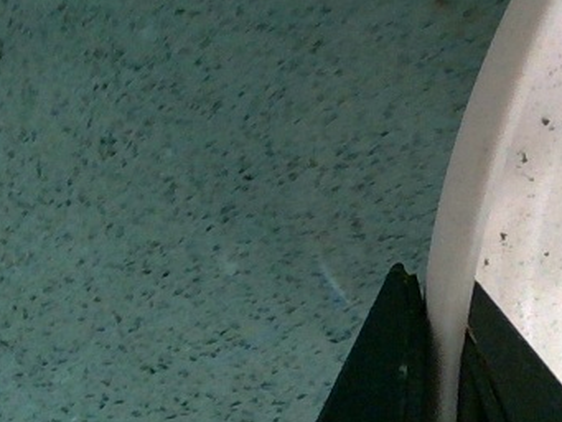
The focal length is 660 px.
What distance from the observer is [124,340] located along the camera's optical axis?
0.751ft

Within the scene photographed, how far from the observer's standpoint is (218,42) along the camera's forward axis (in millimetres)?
217

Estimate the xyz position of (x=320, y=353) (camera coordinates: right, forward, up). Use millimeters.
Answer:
(14, 233, -49)

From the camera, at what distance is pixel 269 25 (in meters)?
0.217

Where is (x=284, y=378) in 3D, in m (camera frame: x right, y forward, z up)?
(0.002, 0.233, -0.057)

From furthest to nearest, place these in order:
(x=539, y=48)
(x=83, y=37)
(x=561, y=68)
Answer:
(x=83, y=37), (x=561, y=68), (x=539, y=48)

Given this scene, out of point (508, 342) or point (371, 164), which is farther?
point (371, 164)

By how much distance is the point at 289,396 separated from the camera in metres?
0.234

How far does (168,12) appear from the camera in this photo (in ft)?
0.706

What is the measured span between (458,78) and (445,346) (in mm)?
160

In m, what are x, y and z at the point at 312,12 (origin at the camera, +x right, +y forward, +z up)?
(0.010, 0.217, 0.067)

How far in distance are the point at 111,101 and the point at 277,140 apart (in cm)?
5.5

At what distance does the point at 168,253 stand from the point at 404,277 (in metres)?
0.143

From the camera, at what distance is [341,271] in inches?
9.01

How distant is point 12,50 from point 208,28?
0.201 ft

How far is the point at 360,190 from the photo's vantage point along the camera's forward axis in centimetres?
22.5

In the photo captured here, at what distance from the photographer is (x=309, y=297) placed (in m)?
0.230

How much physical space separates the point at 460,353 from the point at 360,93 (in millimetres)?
153

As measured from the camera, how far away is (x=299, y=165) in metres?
0.224

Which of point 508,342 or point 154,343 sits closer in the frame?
point 508,342

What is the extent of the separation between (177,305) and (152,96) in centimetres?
7.0

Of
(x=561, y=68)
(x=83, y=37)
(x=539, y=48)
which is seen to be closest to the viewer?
(x=539, y=48)
